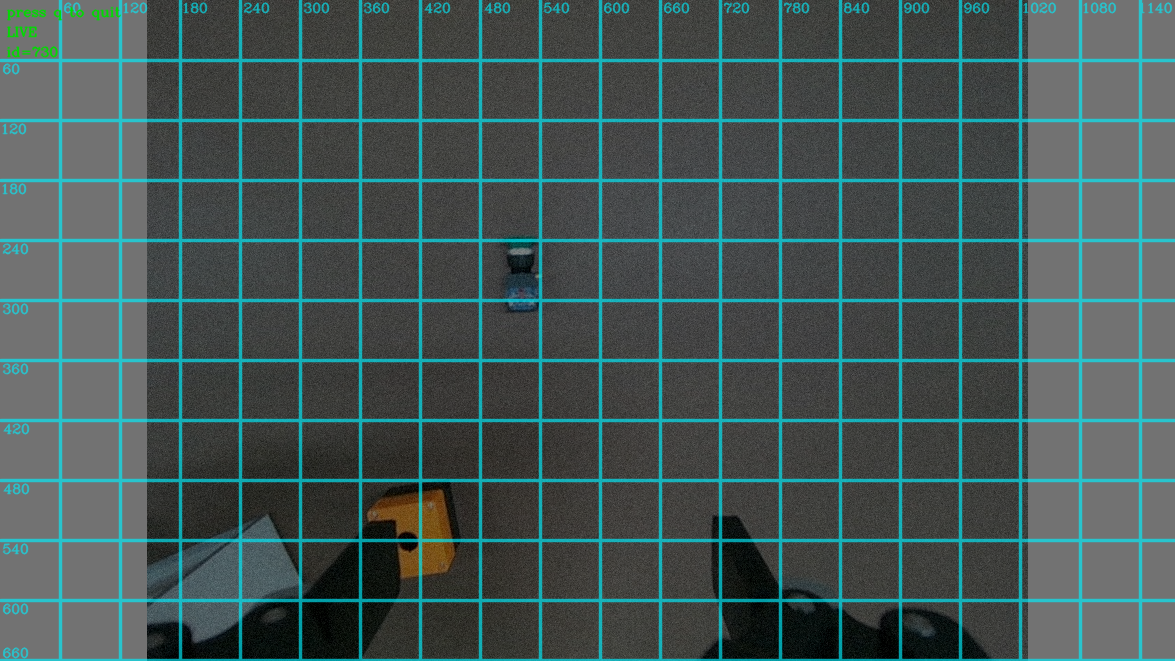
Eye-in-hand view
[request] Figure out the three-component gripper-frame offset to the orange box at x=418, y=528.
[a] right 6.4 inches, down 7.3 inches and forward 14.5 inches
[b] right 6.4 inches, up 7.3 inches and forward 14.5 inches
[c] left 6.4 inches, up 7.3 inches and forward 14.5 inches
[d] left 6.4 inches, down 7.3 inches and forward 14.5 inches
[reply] [d] left 6.4 inches, down 7.3 inches and forward 14.5 inches
